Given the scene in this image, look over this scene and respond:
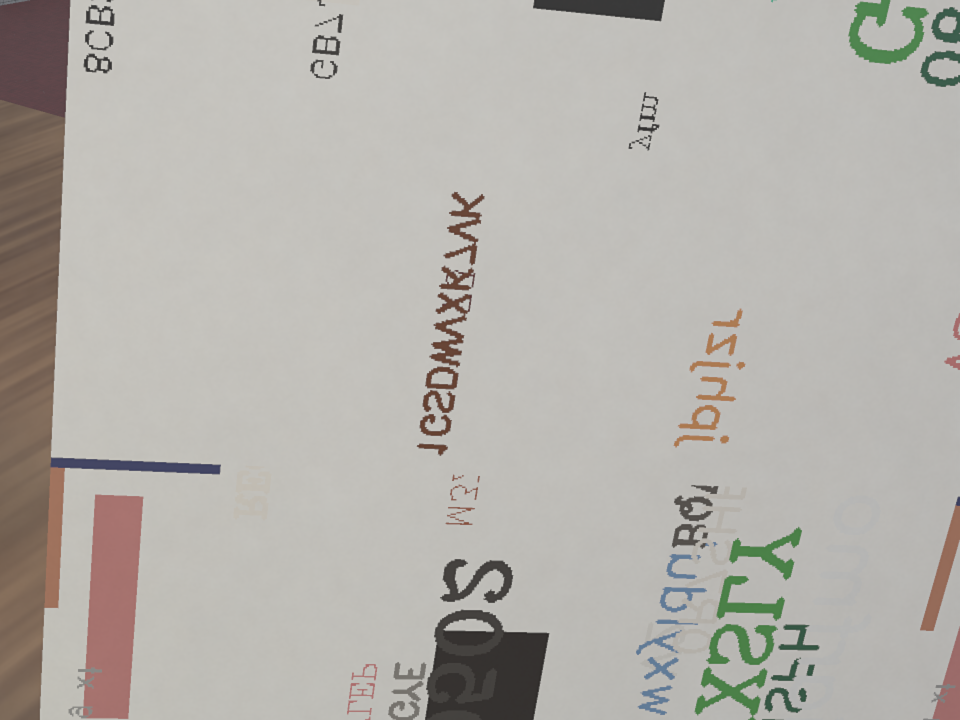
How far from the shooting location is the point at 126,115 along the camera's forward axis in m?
0.200

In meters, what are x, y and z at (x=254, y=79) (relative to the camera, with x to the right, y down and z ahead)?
(-0.026, -0.032, 0.201)

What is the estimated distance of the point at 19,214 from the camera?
59.4 cm

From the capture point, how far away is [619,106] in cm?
20.9

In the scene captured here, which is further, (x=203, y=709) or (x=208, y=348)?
(x=203, y=709)

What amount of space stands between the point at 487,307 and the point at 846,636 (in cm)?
7.6

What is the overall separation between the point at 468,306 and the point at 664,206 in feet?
0.090

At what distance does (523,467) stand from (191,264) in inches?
2.04

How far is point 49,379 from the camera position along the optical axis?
0.483m

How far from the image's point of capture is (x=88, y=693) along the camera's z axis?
9.14 inches

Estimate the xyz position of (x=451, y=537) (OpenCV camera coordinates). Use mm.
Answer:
(-4, 24, 231)

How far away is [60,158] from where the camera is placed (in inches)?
25.70

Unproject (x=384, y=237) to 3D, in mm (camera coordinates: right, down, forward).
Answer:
(-12, -15, 211)

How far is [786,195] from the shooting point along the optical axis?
0.218 m

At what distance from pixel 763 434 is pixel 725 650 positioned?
35 millimetres

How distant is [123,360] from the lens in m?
0.213

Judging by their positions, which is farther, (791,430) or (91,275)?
(791,430)

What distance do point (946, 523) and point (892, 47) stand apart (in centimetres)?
7.1

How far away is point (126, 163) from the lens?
0.202m

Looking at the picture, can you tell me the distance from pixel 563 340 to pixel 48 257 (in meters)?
0.375
